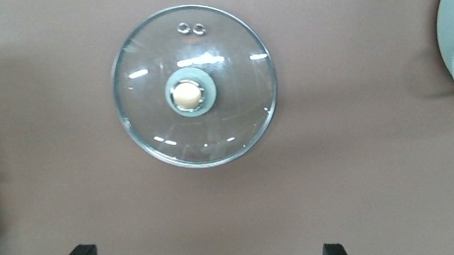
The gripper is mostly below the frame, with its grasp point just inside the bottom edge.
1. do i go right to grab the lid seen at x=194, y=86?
no
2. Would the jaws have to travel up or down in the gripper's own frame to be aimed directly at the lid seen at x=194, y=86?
up
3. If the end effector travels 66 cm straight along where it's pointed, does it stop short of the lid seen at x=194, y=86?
no
